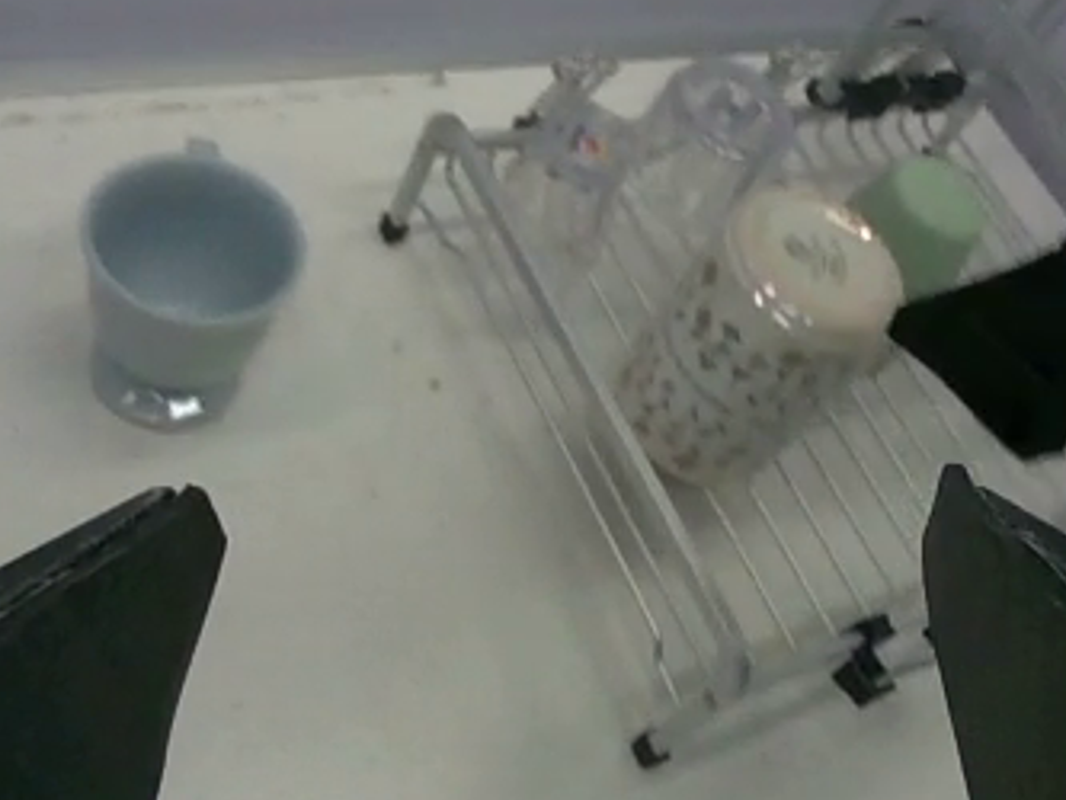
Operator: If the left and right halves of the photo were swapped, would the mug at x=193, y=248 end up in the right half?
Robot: yes
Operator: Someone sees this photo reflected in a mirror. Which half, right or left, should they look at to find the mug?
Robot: right
